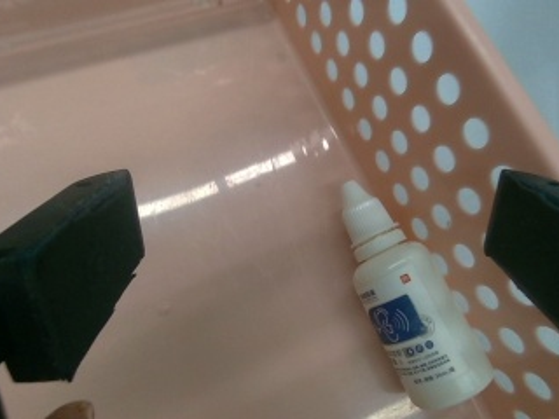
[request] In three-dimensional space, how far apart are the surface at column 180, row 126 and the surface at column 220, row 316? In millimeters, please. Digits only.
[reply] 83
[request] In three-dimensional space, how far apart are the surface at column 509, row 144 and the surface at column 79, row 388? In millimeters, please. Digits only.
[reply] 155
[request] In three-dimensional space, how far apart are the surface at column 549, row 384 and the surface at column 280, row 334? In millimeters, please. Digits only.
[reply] 88
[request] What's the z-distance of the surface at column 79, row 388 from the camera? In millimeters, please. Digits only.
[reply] 134
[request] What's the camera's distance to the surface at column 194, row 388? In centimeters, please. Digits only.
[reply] 13.8
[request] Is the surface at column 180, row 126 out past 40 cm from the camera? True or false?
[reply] False.
